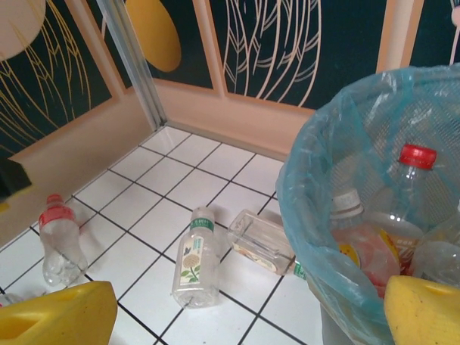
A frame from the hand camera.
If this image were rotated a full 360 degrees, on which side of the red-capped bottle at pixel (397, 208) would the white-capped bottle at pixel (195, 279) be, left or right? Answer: Left.
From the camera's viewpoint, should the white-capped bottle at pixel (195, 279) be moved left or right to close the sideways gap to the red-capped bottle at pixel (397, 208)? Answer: Right.
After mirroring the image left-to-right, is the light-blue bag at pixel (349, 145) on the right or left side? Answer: Left.
